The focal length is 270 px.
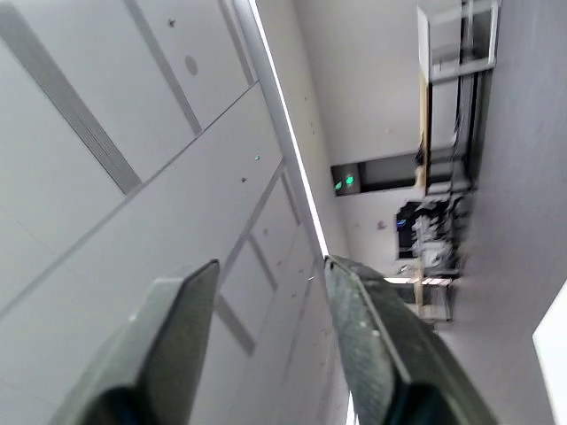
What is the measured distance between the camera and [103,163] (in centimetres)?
128.5

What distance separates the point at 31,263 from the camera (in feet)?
3.38

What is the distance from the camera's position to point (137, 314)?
0.212 feet

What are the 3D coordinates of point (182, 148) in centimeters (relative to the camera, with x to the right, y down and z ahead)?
(-63.0, -54.1, 173.4)

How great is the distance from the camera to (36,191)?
41.63 inches

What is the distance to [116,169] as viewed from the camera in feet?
4.40

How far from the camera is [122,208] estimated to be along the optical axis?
53.61 inches

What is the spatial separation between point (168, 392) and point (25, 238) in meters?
1.35

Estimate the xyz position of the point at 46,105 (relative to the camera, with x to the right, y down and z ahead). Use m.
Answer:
(-0.963, -0.521, 1.096)

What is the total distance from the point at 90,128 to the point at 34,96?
22.4cm

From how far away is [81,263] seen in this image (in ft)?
3.87

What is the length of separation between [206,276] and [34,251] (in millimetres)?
1334

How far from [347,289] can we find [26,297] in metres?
1.38

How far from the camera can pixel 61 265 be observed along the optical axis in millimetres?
1118

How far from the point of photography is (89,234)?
1217 mm

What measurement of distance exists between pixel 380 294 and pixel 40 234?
138.9 cm

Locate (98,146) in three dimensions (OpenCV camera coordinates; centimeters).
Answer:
(-85.7, -40.5, 127.1)
